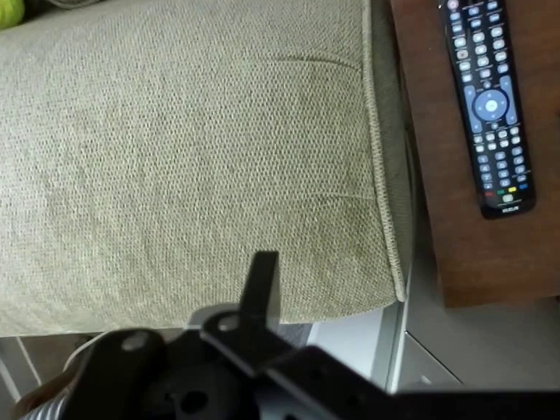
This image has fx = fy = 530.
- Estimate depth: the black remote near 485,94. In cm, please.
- 42.8 cm
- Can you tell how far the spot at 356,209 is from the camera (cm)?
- 38.3 cm
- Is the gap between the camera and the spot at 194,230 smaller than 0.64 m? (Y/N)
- Y
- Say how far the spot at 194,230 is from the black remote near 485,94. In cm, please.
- 26.0 cm
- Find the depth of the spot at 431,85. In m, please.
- 0.455 m
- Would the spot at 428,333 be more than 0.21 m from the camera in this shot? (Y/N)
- Y
